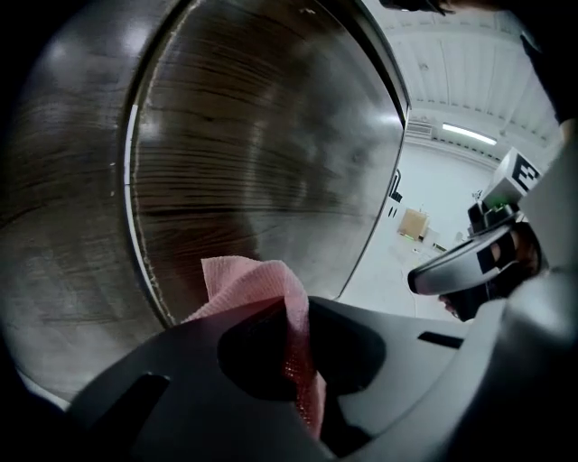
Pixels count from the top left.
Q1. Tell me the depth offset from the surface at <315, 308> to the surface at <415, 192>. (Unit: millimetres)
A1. 2707

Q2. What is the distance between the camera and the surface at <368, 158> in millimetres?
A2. 161

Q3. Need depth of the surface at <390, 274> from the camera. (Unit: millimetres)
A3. 996

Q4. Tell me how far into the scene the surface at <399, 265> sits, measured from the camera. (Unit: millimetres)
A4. 1185

